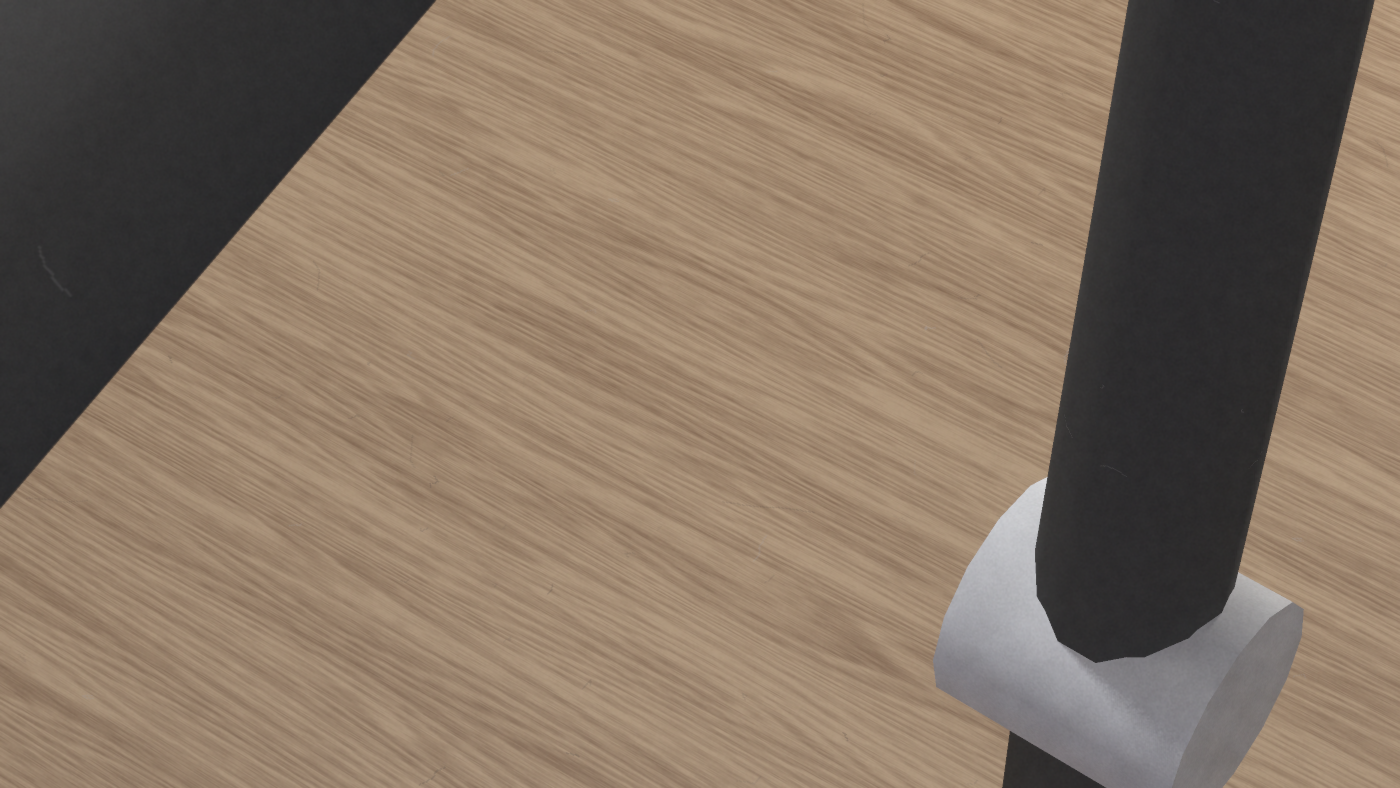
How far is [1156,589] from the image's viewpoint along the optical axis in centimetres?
75.5

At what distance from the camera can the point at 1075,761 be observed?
2.610 feet

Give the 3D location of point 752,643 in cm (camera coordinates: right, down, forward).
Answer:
(1.7, 8.0, 100.7)

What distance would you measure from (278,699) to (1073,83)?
0.405 meters

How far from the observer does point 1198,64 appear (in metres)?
0.648

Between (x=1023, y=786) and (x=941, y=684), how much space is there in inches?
1.61

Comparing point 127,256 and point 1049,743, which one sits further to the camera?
point 1049,743

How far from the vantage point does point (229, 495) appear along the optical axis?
3.439 ft

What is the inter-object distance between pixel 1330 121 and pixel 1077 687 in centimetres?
17.9

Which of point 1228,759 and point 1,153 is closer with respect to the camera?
point 1,153

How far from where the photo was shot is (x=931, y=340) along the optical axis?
110.1cm

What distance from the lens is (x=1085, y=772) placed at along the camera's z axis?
0.797m

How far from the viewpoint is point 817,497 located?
105.0cm

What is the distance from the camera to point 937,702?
3.253ft

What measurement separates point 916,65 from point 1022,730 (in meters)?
0.452

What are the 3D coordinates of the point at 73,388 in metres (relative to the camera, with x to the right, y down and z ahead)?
(-0.068, -0.001, 0.343)

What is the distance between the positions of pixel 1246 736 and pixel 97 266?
53.0cm

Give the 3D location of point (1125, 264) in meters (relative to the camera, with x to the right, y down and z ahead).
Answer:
(0.094, -0.029, 0.694)

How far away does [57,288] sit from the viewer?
0.334 m

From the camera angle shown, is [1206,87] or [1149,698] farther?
[1149,698]

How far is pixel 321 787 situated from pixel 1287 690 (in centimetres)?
30.6

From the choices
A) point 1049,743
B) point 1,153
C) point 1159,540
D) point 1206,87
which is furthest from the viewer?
point 1049,743

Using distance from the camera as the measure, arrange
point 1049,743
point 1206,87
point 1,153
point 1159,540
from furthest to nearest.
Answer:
point 1049,743
point 1159,540
point 1206,87
point 1,153
